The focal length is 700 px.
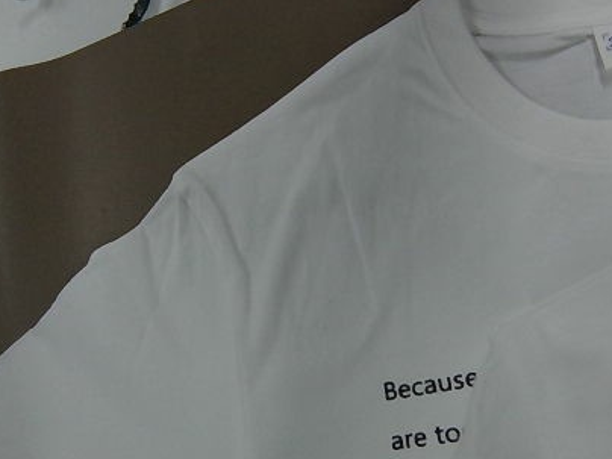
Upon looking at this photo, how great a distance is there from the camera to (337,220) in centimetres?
36.4

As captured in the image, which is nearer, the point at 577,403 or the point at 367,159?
the point at 577,403

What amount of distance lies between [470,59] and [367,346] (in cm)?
15.2

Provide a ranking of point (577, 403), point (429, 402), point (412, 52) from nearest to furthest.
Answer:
point (577, 403), point (429, 402), point (412, 52)

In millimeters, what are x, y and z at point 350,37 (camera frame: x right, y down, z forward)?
(25, -105, 386)

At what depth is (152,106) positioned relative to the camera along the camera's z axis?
432 millimetres

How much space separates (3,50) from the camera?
2.166ft

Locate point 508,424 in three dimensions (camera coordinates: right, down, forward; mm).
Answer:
(85, 82, 288)

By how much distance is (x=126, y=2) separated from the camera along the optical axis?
0.610 meters

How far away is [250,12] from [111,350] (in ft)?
0.696

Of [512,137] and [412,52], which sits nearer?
[512,137]

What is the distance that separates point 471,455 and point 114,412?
211 millimetres

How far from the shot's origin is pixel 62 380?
1.351 feet

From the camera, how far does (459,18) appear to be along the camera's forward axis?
35.7 centimetres

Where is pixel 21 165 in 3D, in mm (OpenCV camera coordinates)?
(-184, -41, 464)

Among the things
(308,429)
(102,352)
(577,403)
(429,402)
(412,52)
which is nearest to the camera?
(577,403)

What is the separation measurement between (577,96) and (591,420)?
0.149 meters

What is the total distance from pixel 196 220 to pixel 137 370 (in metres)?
0.090

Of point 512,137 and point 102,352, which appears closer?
point 512,137

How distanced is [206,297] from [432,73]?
0.169 m

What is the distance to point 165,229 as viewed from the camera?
1.337ft

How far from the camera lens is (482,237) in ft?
1.083

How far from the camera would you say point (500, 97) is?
0.342 m
